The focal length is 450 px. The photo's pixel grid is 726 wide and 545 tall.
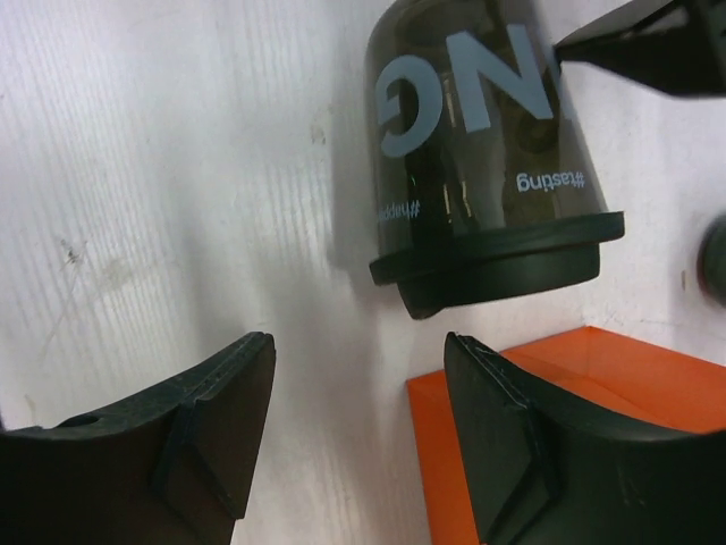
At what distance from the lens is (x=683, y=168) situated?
9.94 inches

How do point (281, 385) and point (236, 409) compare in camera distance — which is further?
point (281, 385)

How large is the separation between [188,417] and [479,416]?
72 millimetres

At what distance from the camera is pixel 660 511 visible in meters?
0.05

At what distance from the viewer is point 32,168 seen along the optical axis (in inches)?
6.31

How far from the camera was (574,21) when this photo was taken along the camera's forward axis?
22.0 cm

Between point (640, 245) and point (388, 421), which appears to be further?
point (640, 245)

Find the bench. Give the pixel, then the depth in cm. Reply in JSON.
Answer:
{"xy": [171, 170], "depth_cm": 17.4}

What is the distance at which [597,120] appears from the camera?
0.759 ft

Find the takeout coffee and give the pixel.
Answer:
(488, 149)

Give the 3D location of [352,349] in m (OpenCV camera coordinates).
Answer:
(-0.004, 0.036, 0.204)

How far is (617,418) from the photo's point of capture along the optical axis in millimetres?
78

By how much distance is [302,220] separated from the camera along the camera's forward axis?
0.628ft

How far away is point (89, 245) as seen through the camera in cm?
16.8

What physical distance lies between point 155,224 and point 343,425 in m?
0.12

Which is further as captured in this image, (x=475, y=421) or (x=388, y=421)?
(x=388, y=421)

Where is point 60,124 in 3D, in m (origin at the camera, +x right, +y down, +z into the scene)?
(-0.110, -0.054, 0.161)

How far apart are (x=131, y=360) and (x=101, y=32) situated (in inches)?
4.89

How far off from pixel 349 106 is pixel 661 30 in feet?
0.38
